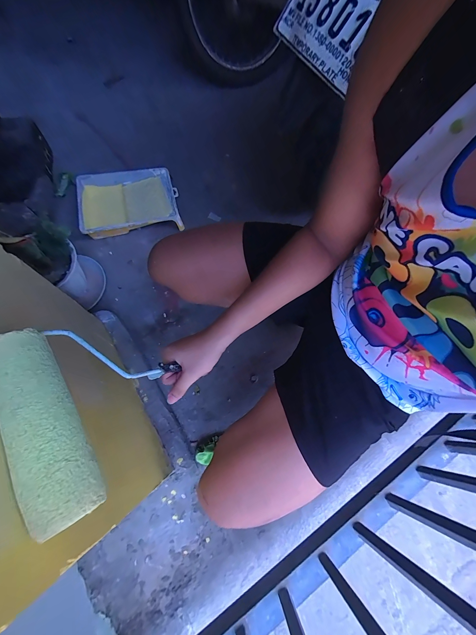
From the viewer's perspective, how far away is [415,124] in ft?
0.647

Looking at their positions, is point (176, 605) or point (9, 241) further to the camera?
point (176, 605)

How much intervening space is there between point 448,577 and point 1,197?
172.4 cm

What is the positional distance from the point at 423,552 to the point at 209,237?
109.9 cm

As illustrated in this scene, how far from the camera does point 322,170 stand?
705 millimetres

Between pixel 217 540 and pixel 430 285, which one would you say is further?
pixel 217 540

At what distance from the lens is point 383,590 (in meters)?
0.734

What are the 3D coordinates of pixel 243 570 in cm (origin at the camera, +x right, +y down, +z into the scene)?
(1.6, 67.3, 68.0)

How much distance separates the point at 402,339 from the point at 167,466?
1.842ft

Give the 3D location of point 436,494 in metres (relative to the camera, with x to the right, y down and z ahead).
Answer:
(0.617, 0.548, 0.795)

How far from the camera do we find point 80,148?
1068mm

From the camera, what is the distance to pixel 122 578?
23.35 inches

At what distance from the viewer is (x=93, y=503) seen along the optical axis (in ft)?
0.687

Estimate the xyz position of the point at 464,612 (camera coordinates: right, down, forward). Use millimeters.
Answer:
(267, 348, 302)

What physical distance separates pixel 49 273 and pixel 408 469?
1.043 meters

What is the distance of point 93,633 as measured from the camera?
0.560 metres

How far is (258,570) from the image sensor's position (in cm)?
68.1

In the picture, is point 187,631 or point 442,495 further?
point 442,495

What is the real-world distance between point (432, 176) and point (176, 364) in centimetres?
36.8

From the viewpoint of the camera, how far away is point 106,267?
852 mm

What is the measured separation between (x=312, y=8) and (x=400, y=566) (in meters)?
0.918

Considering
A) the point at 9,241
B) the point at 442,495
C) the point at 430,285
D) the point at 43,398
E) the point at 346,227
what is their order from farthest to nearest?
1. the point at 442,495
2. the point at 9,241
3. the point at 346,227
4. the point at 430,285
5. the point at 43,398

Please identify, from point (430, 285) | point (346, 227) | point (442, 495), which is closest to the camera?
point (430, 285)
